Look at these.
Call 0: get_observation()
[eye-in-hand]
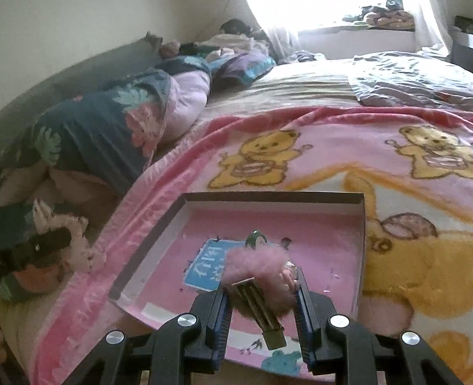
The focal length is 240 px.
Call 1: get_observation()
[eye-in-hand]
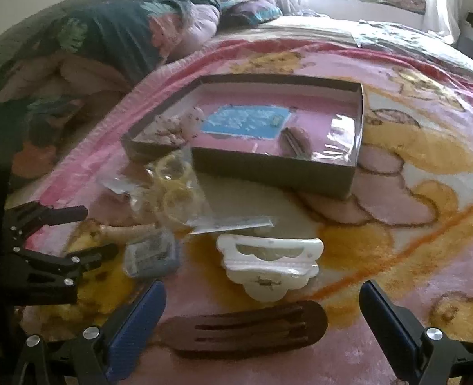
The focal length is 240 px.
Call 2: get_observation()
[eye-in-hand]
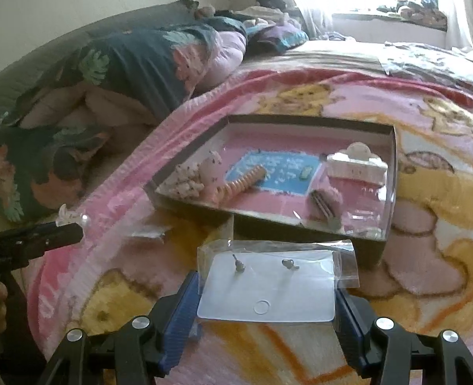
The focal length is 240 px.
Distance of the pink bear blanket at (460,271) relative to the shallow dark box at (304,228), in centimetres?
about 16.8 centimetres
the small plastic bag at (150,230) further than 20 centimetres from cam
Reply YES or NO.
YES
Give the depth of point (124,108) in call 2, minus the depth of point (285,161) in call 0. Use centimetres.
10.6 centimetres
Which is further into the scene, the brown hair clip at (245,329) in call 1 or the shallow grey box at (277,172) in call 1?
the shallow grey box
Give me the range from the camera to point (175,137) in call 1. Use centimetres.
about 29.2 centimetres
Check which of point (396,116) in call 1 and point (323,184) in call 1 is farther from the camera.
point (396,116) in call 1
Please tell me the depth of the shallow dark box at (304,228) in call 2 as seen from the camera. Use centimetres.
about 19.4 centimetres
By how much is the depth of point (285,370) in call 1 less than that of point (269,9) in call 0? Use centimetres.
188.1 centimetres
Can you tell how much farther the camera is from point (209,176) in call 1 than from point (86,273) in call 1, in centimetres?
about 6.8 centimetres
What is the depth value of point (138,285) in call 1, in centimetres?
about 18.2 centimetres
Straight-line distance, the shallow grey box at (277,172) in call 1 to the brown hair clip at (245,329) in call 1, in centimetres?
about 14.3 centimetres
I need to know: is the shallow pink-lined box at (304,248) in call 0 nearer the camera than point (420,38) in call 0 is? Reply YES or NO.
YES
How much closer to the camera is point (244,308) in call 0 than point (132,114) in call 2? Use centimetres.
49.0 centimetres
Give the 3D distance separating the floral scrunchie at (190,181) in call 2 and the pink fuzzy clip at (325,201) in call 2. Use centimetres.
about 17.3 centimetres
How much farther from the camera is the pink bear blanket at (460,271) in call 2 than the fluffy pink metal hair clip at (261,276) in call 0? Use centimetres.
4.6 centimetres
